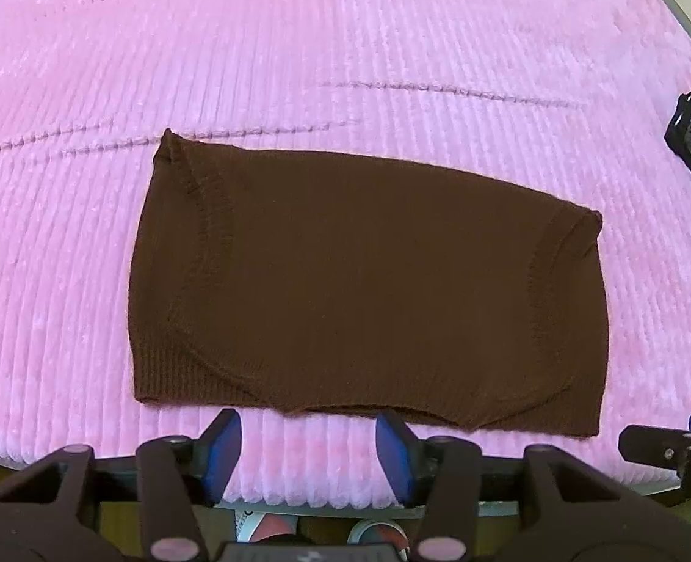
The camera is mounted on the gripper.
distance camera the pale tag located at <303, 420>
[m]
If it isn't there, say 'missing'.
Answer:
missing
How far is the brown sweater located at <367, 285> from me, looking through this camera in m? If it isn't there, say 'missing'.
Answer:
0.394
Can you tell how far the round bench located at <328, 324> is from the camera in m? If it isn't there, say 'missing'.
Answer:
missing
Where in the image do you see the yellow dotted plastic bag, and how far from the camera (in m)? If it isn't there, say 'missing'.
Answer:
missing
